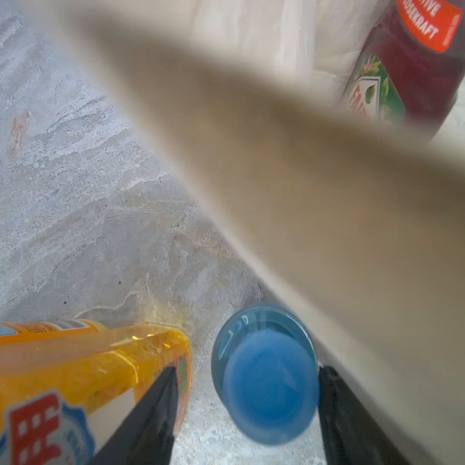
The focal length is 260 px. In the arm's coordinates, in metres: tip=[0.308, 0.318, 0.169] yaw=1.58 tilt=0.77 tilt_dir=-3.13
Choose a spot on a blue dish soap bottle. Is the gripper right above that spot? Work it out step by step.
Blue dish soap bottle: pixel (268, 374)
Spot straight below the gripper: (255, 381)
Error right in the image ≈ 0.004 m
Error up in the image ≈ 0.004 m
Image right, in the arm's axes = (cos(yaw), sin(yaw)) = (cos(1.58), sin(1.58)) = (-0.009, 1.000)
Image up, in the arm's axes = (-sin(yaw), cos(yaw)) = (-1.000, -0.009)
Move = error right × image right + error up × image up = 0.004 × (-0.009, 1.000) + 0.004 × (-1.000, -0.009) = (-0.004, 0.004) m
Target = tip + move = (0.308, 0.318) + (-0.004, 0.004) = (0.304, 0.322) m
Length of the move = √((-0.004)² + 0.004²) = 0.006 m
Lined up (within 0.02 m)? 0.006 < 0.02, so yes
